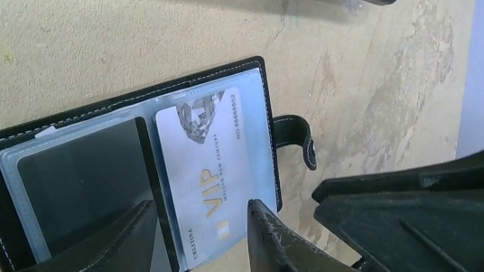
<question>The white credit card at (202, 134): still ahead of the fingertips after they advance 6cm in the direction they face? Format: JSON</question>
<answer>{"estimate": false}</answer>
